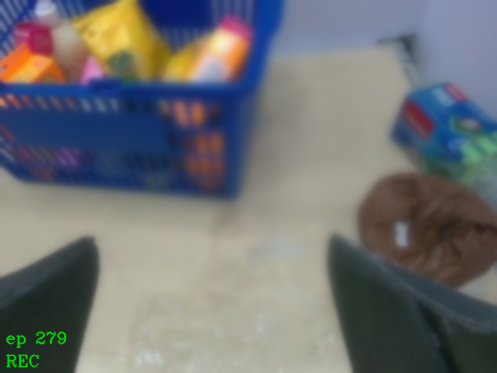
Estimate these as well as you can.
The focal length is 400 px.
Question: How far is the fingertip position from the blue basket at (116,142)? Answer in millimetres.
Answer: Approx. 315 millimetres

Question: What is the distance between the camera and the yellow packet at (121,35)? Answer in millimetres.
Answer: Approx. 508 millimetres

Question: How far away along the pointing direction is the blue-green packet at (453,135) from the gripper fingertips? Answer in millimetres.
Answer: Approx. 250 millimetres

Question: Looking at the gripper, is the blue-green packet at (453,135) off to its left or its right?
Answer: Right

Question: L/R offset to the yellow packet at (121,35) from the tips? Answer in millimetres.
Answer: Left by 119 millimetres

